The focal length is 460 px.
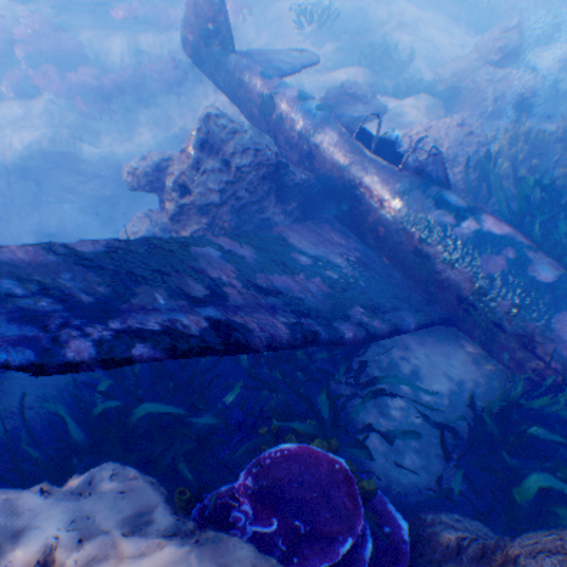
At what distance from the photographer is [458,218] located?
21.4 ft

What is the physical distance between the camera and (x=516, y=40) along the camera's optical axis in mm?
14083

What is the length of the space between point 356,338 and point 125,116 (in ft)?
46.8

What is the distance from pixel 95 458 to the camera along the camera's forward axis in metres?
4.55

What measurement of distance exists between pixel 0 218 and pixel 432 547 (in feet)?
48.3

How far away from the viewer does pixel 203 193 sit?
276 inches

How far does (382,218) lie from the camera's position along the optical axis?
719cm

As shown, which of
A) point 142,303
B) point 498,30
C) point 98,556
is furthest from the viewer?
point 498,30

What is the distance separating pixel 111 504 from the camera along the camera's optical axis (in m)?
3.10

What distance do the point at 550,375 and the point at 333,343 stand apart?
8.98ft

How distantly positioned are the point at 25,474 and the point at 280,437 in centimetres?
260

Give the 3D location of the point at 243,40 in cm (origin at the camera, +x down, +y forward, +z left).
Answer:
(-864, 1742, 146)

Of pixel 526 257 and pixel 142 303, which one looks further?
pixel 526 257

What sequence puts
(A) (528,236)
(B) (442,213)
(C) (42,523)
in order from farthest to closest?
(A) (528,236) → (B) (442,213) → (C) (42,523)

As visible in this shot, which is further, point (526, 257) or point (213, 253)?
point (526, 257)

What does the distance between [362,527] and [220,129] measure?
18.2ft

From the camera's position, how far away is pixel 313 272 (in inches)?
249

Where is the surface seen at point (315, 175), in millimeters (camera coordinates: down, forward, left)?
(-1850, 8305, -550)

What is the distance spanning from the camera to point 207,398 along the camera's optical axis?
5516mm

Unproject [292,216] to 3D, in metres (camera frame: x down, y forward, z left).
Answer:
(-1.09, 7.85, -0.14)

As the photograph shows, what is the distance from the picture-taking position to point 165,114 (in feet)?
54.6

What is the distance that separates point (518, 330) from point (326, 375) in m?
2.48

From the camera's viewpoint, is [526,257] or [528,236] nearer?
[526,257]
